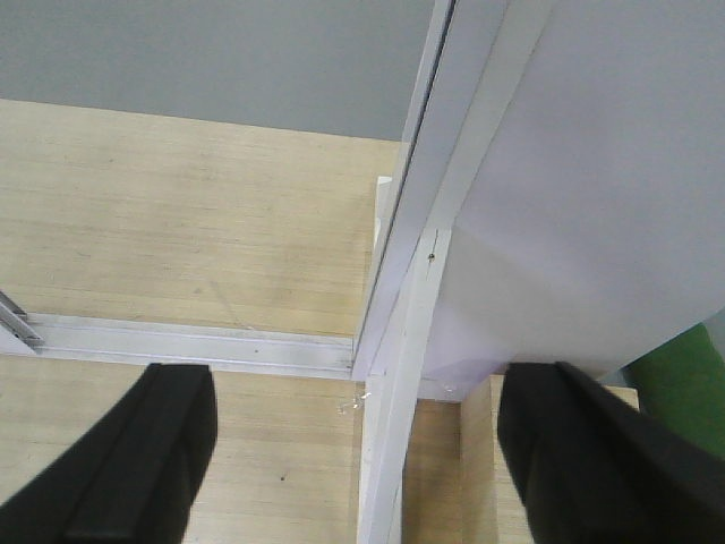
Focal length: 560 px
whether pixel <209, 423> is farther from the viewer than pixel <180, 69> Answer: no
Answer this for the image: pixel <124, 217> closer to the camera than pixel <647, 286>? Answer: no
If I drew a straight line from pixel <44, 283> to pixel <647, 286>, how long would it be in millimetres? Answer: 1046 mm
